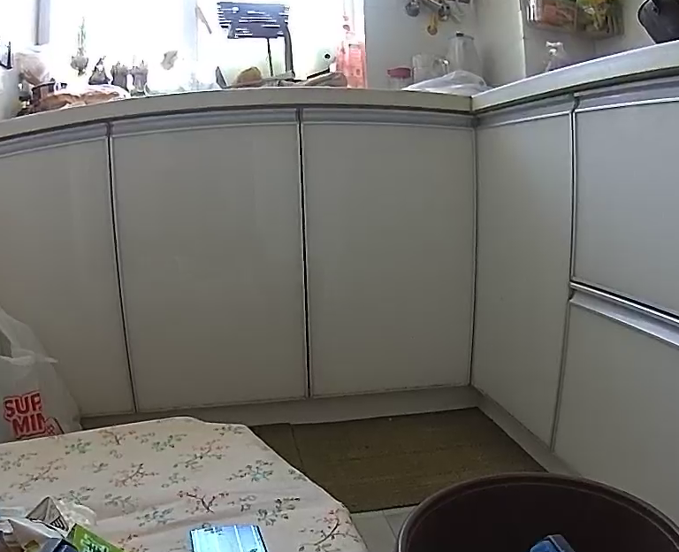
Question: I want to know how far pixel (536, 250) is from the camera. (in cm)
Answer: 100.5 centimeters

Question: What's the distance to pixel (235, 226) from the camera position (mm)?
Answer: 1146 millimeters

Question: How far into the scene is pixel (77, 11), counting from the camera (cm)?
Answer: 158.2 centimeters

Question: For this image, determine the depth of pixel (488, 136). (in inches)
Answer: 46.0 inches

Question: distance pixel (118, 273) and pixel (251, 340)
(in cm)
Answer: 32.8 centimeters

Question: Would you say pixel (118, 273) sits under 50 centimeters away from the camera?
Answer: No

